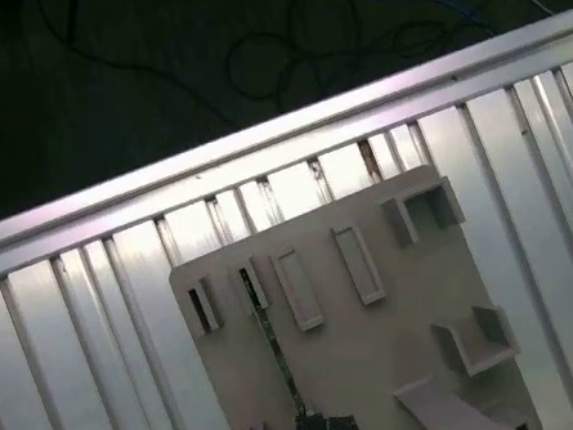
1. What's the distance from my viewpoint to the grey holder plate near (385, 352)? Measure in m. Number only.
0.357
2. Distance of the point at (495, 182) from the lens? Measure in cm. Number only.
38.1
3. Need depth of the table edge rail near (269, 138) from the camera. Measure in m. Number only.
0.377
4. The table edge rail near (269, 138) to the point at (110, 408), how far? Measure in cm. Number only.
22.7
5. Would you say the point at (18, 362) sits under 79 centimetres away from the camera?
yep
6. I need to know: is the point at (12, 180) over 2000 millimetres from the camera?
nope
